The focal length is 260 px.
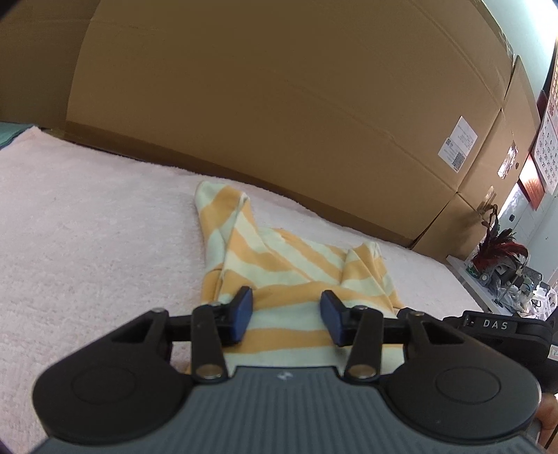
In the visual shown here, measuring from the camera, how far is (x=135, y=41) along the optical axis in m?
0.200

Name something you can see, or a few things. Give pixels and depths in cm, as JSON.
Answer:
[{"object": "cardboard boxes", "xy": [279, 104], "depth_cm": 29.3}, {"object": "cluttered shelf", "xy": [502, 280], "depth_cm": 49.3}, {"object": "striped garment", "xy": [279, 276], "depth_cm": 19.5}]

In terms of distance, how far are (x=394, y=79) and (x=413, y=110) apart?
0.060 metres

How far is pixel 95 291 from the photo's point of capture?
0.406 ft

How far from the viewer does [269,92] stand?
0.922 ft

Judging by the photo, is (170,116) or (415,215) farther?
(415,215)

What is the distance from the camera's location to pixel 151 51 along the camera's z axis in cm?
21.5

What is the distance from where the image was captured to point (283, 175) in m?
0.360

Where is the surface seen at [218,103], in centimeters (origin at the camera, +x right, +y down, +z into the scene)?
(-8.3, -15.4, 27.7)

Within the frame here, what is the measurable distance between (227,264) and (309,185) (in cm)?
23.5

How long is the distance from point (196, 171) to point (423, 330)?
0.321 m

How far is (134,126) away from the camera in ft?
0.874

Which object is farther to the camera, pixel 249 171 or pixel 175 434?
pixel 249 171

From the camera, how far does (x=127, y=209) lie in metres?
0.200

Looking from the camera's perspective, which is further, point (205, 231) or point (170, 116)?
point (170, 116)

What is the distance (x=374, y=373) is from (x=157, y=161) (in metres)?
0.336

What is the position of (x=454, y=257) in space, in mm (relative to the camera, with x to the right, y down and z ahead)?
(449, 69, 595)

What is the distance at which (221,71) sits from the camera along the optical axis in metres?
0.254
